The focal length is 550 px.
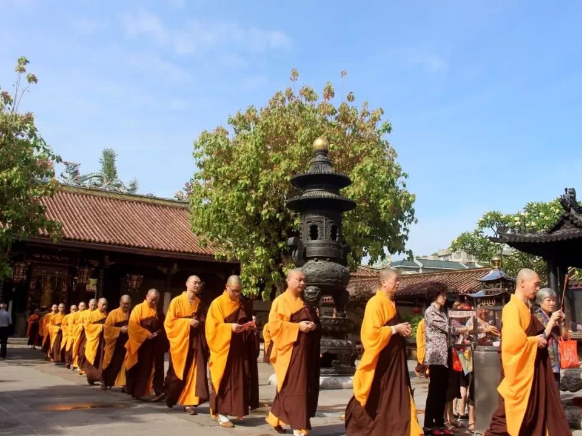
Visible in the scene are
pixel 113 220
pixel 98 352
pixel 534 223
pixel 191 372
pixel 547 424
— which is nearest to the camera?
pixel 547 424

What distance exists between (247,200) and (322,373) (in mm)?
5901

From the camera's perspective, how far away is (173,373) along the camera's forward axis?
22.6ft

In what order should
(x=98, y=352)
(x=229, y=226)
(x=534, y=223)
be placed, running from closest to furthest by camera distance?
(x=98, y=352), (x=229, y=226), (x=534, y=223)

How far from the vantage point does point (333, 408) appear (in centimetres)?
747

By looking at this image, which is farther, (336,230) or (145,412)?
(336,230)

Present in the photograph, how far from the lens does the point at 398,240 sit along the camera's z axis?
51.6ft

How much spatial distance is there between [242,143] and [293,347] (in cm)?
1030

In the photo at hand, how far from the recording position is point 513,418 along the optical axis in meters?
4.43

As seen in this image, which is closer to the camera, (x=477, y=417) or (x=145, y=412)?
(x=477, y=417)

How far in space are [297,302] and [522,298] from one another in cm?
224

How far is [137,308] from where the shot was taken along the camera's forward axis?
8.06m

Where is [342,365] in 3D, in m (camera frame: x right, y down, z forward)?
(0.94, 2.71, 10.15)

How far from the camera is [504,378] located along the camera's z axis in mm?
4583

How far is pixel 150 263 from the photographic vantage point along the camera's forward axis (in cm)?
2076

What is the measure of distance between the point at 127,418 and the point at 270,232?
9.10 meters

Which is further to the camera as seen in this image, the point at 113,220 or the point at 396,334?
the point at 113,220

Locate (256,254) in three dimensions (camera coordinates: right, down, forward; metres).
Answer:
(-0.90, 0.97, 14.64)

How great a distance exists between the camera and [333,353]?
10.2 metres

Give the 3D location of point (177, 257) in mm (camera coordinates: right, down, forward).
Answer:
(-4069, 1421, 19944)

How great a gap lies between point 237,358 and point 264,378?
535 cm

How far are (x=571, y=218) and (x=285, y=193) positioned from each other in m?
7.43

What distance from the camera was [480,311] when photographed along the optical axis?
6.29 meters
